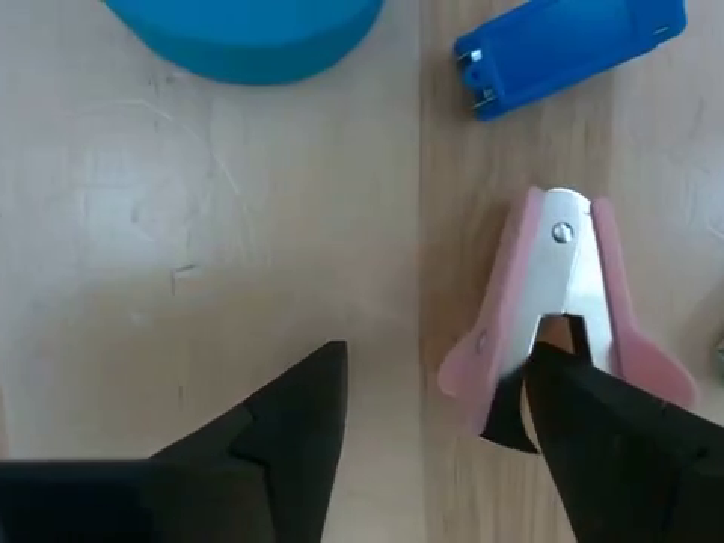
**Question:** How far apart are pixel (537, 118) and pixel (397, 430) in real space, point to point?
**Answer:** 79 millimeters

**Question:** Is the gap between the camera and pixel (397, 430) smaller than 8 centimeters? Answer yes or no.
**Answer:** no

